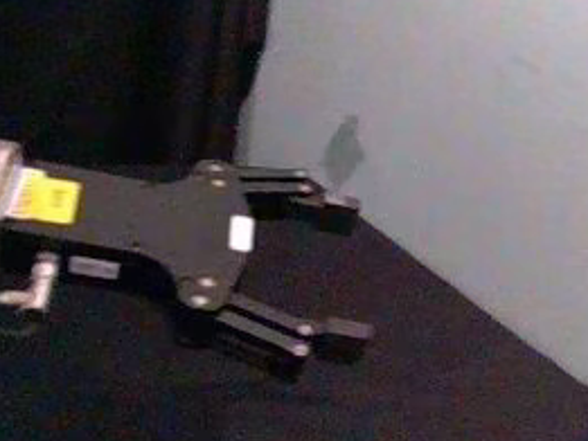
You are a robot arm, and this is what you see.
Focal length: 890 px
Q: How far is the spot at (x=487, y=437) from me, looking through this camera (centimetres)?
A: 49.6 cm
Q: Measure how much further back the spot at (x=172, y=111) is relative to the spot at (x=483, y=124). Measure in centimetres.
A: 34.1 cm
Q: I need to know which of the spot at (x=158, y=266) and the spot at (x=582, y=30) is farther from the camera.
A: The spot at (x=582, y=30)
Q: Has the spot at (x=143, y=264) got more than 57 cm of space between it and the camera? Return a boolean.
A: False
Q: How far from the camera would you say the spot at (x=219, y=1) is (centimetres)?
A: 96.6 cm
